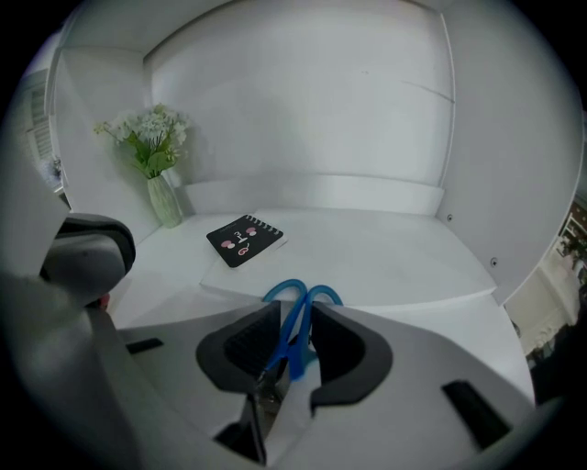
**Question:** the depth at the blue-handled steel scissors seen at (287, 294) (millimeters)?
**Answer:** 133mm.

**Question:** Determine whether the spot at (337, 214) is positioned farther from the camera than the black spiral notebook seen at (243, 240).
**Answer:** Yep.

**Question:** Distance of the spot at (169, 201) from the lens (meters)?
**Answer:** 0.246m.

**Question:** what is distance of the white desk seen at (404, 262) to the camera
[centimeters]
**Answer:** 14.4cm.

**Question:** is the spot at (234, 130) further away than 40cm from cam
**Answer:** Nope.

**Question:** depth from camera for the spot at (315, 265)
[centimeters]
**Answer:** 15.0cm.

